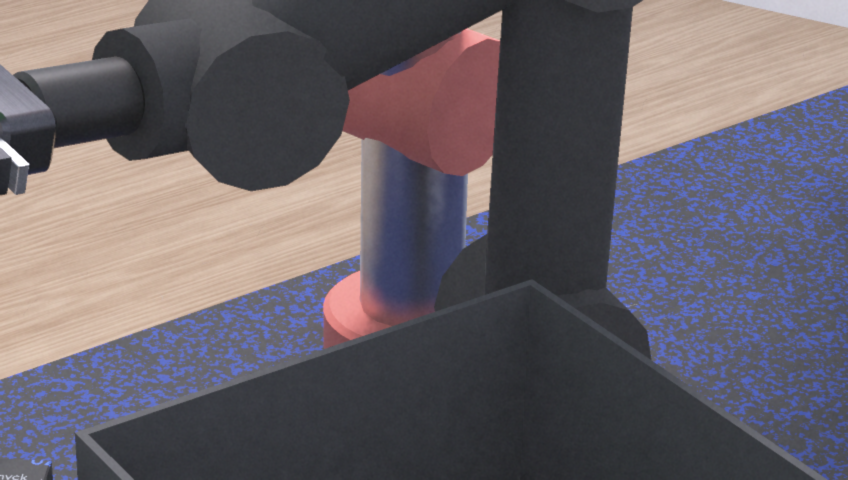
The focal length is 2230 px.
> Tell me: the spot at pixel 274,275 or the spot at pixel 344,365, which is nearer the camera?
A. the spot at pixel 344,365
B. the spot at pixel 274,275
A
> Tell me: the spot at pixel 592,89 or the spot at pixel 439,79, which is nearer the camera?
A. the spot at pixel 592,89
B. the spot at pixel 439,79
A
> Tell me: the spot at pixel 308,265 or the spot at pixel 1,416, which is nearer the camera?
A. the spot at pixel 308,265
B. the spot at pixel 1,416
B
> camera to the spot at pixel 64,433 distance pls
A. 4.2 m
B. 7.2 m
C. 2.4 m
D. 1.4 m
D
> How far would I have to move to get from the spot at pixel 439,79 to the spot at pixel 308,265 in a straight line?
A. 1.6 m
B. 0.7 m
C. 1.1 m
A
